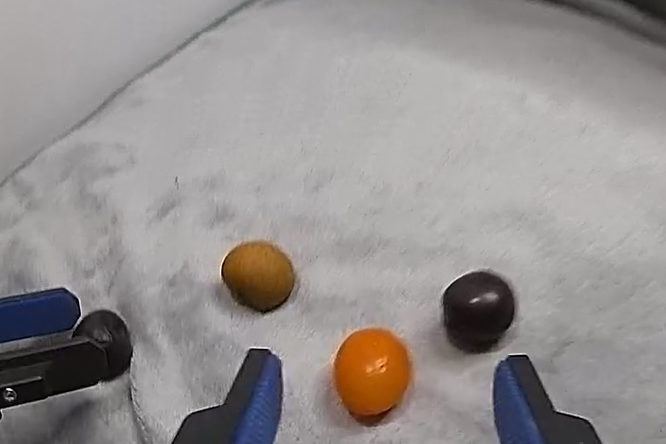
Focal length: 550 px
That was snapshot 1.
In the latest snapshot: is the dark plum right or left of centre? left
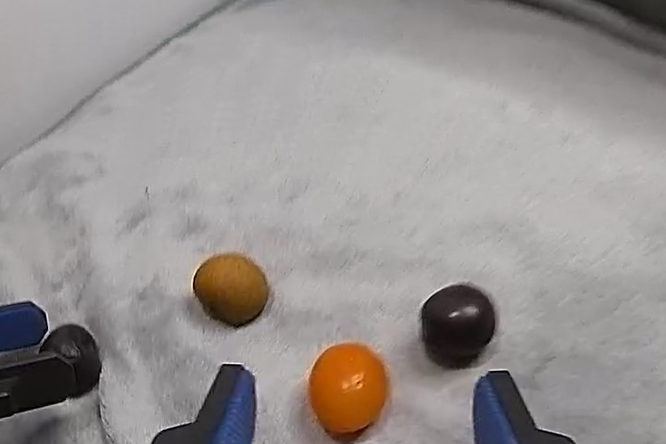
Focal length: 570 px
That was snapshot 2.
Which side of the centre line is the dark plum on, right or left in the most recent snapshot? left
